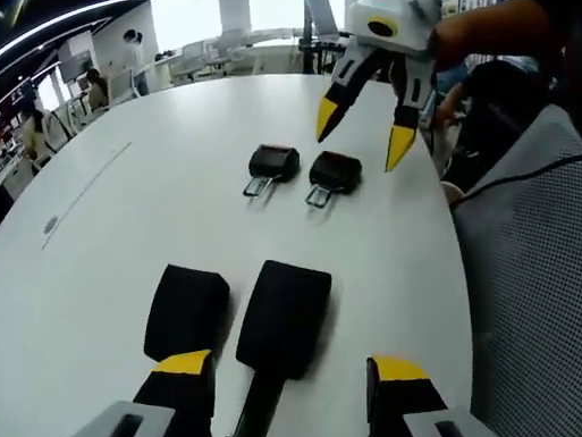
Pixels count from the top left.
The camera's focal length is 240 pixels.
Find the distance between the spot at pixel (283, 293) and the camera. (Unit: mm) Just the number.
149
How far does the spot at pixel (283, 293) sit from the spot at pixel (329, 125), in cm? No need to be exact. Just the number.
18
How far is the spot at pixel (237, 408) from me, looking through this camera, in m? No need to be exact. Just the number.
0.12
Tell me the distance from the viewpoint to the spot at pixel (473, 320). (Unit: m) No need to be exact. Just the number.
0.17
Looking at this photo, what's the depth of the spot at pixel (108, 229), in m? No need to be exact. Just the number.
0.24
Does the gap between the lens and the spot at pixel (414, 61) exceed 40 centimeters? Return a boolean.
False
